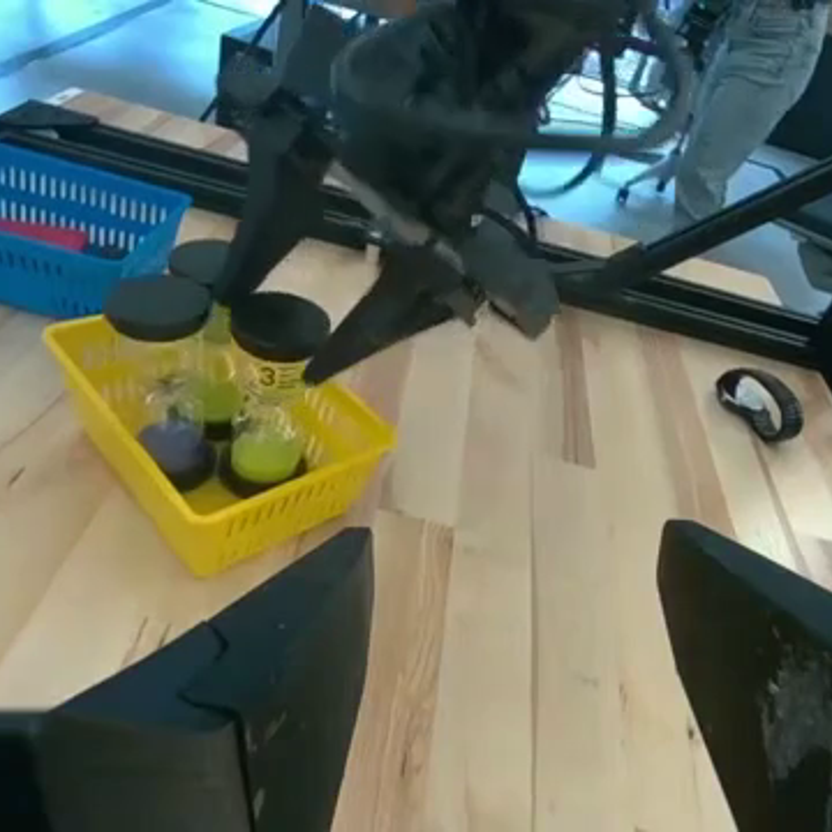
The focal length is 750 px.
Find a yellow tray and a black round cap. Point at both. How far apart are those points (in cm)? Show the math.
Yellow tray: pixel (218, 528), depth ≈ 31.7 cm
Black round cap: pixel (158, 308), depth ≈ 32.5 cm
Difference across the image ≈ 9.9 cm
Depth difference = 32.5 - 31.7 = 0.8 cm
Distance = sqrt(difference across the image^2 + depth difference^2) = sqrt(9.9^2 + 0.8^2) = 9.9 cm
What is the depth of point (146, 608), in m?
0.328
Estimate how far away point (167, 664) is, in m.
0.065
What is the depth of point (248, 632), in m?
0.071
